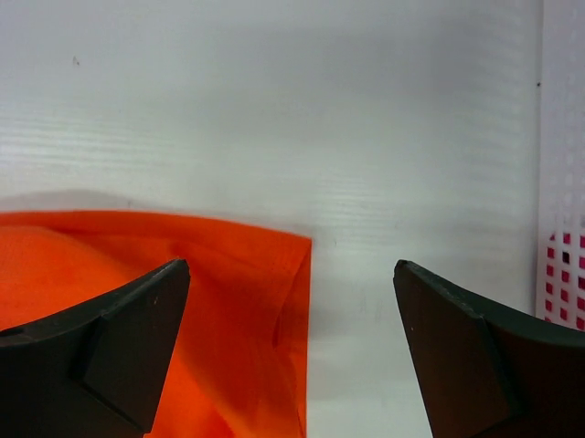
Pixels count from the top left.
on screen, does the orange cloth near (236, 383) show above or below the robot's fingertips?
below
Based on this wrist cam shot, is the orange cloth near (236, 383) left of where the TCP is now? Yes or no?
yes
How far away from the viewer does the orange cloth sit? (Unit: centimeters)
19.6
